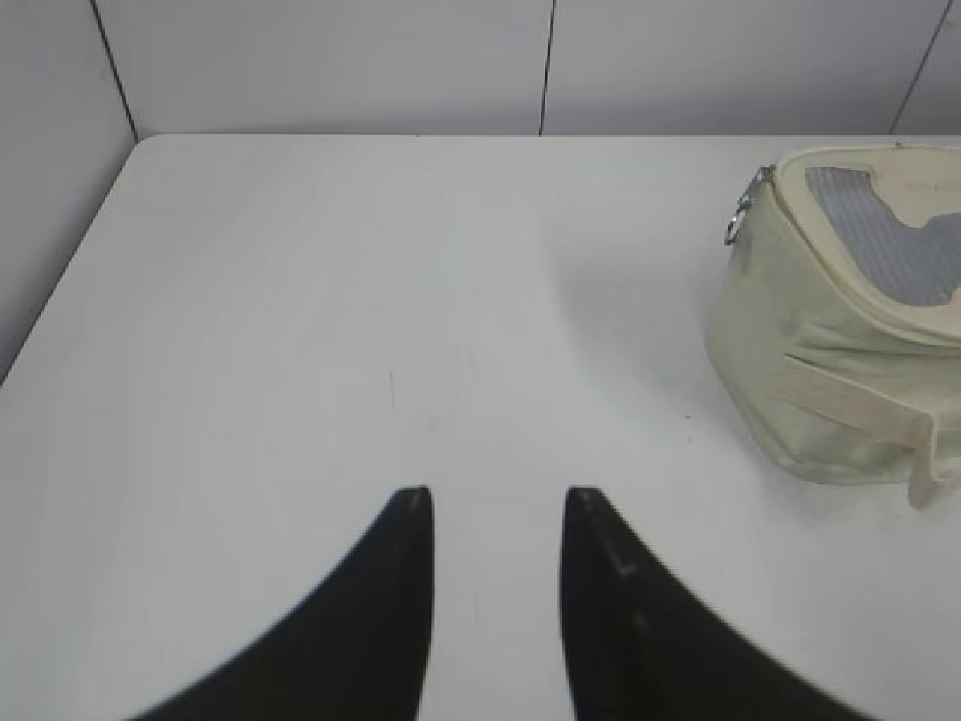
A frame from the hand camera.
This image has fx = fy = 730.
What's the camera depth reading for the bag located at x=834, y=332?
About 0.313 m
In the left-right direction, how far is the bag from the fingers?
Right: 0.144 m
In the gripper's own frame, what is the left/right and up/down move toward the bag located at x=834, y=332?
Right: 0.144 m, then down: 0.034 m
